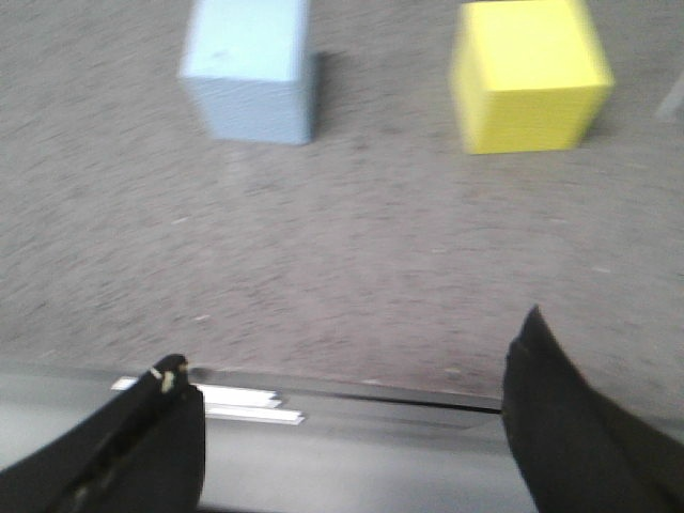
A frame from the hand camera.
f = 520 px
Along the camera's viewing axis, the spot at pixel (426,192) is 31.1 centimeters out.
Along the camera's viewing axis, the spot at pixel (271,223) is 30.7 centimeters out.
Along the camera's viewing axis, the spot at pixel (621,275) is 28.8 centimeters out.
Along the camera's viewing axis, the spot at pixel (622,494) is 7.0 centimeters out.
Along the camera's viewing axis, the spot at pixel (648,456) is 7.2 centimeters out.
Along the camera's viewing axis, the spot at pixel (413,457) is 26.2 centimeters out.
